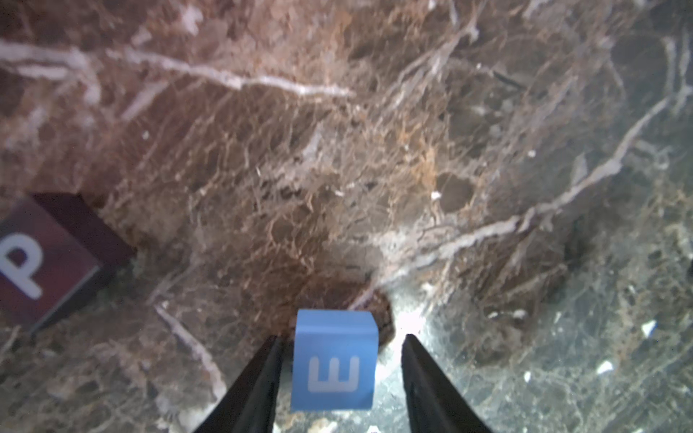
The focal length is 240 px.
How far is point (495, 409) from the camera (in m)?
0.112
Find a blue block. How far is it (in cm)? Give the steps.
Position in the image: (335, 349)
Opposite edges: (294, 359), (375, 363)
Apparent size = sqrt((375 - 294)^2 + (363 - 359)^2) = 81 px
Real size ≈ 2.9 cm
Depth = focal length * real size / apparent size = 240 * 2.9 / 81 = 8.6 cm
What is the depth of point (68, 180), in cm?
8.7
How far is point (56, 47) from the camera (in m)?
0.083
